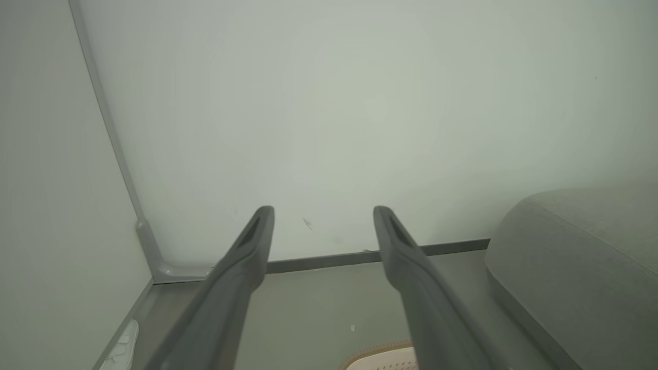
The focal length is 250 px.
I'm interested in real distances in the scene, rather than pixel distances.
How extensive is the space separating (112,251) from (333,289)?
574mm

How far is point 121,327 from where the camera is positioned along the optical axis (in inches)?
21.82

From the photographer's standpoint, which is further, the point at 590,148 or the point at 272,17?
the point at 590,148

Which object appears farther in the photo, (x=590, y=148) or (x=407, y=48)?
(x=590, y=148)

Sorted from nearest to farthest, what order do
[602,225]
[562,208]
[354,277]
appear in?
[602,225] < [562,208] < [354,277]

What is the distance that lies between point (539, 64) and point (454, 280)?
0.669m

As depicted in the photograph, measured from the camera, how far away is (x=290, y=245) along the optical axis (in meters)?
0.797

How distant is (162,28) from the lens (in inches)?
20.92

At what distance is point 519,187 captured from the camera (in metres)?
0.832

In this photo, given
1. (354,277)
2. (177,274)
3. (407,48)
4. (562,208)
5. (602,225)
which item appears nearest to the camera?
(602,225)

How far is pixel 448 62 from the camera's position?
2.083 feet

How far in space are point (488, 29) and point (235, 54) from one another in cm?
61.9

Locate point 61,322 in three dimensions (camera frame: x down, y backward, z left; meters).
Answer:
(0.257, -0.407, 0.472)

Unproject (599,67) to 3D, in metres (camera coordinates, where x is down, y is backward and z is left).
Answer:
(-0.320, -0.680, -0.788)

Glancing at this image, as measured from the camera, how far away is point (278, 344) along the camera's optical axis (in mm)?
605

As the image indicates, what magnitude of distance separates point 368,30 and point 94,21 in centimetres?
60.2

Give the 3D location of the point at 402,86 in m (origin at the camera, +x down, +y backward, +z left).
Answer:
(-0.235, -0.647, -0.191)

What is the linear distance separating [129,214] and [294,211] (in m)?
0.426

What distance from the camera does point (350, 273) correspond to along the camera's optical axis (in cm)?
82.1

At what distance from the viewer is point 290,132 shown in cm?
65.7

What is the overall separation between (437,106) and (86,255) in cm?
88.2

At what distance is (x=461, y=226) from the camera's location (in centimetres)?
86.9

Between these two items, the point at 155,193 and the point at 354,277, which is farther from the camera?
the point at 354,277
